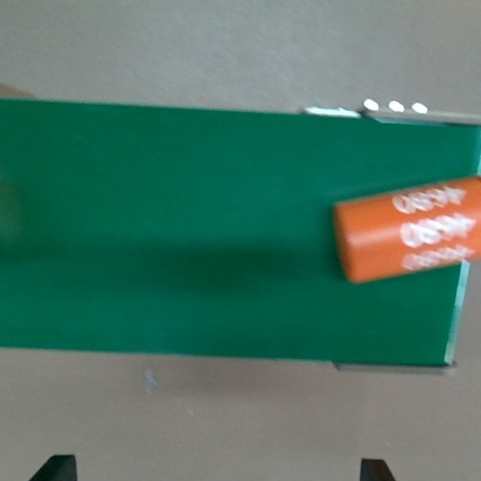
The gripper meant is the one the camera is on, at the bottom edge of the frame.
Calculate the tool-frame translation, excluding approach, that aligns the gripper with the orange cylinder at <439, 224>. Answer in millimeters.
The gripper should go 114 millimeters right and 86 millimeters up.
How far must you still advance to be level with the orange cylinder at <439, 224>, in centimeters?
The orange cylinder at <439, 224> is 11.1 centimeters ahead.
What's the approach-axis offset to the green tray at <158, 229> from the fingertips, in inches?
Close to 5.2 inches.
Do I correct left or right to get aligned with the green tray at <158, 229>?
Left, judging by the image.
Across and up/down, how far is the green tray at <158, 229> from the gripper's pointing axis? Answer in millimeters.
The in-plane displacement from the gripper axis to the green tray at <158, 229> amounts to 44 millimeters left and 83 millimeters up.
